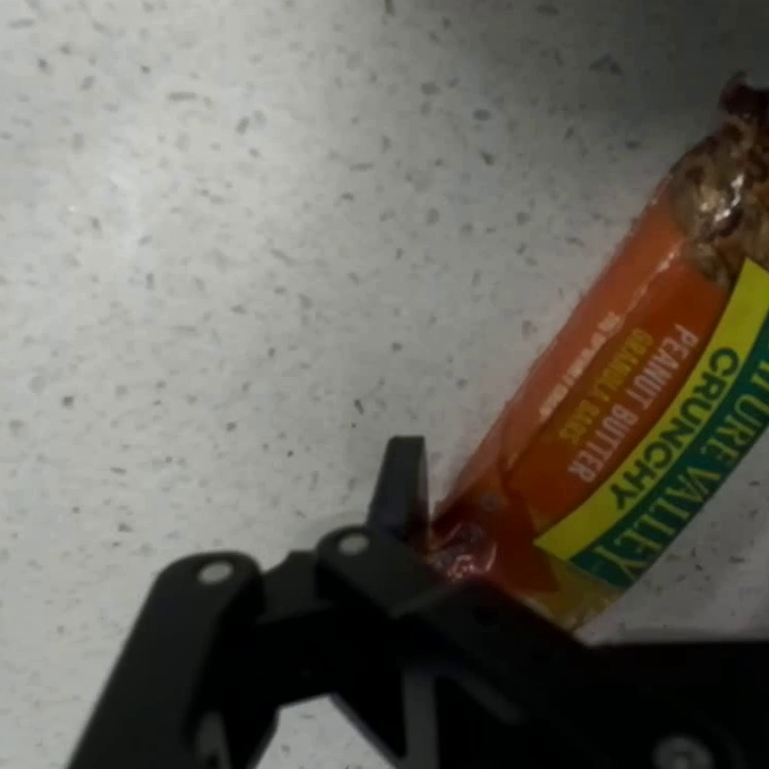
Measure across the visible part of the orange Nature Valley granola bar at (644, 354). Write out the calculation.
Real size ≈ 4.3 cm
Edge pixels: (576, 307), (759, 434)
Apparent size = √((759 - 576)² + (434 - 307)²) = 223 px
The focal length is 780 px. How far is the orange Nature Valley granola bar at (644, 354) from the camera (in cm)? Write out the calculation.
Distance from the camera = focal length × real size / apparent size = 780 × 4.3 / 223 = 15.0 cm
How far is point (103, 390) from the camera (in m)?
0.158
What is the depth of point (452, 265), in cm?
15.8
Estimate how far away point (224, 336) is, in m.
0.157
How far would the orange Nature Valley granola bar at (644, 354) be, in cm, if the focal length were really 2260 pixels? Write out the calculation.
Distance from the camera = focal length × real size / apparent size = 2260 × 4.3 / 223 = 43.6 cm
